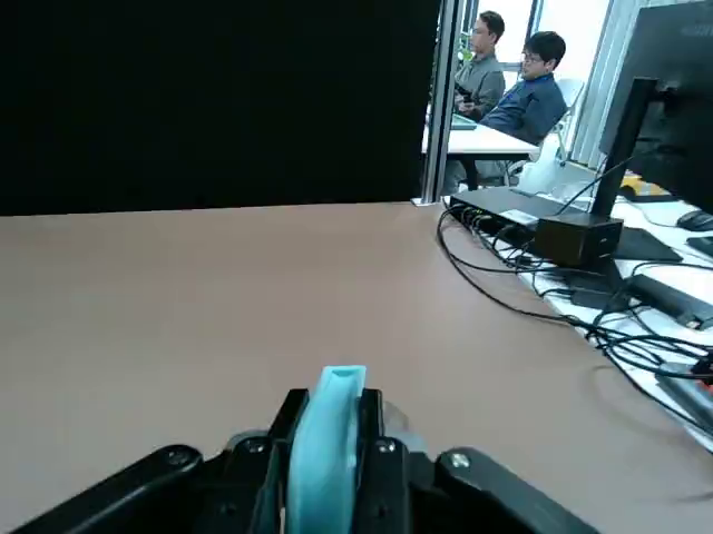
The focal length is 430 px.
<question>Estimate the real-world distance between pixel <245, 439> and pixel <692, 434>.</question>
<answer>55.2 centimetres.</answer>
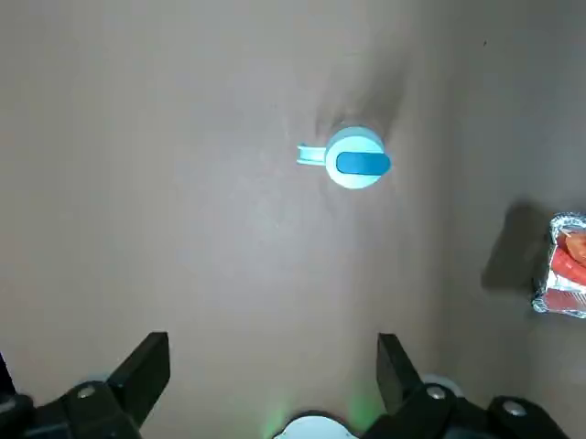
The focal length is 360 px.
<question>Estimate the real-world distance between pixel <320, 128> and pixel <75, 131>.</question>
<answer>41.0 centimetres.</answer>
